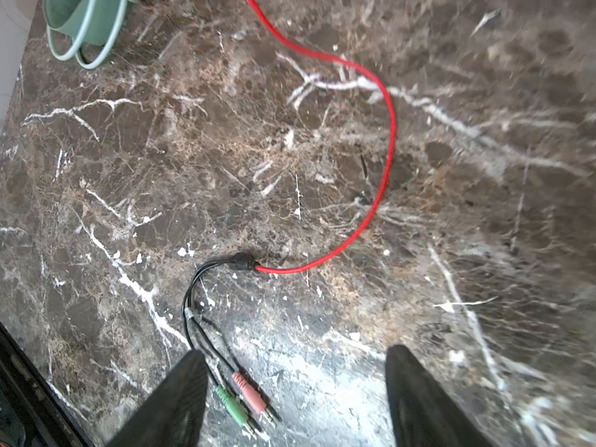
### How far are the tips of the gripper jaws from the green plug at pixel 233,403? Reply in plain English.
The green plug at pixel 233,403 sits 182 mm from the gripper's fingertips.

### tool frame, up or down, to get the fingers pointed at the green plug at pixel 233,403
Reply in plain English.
To aim directly at the green plug at pixel 233,403, the end effector must shift, in its own frame, down.

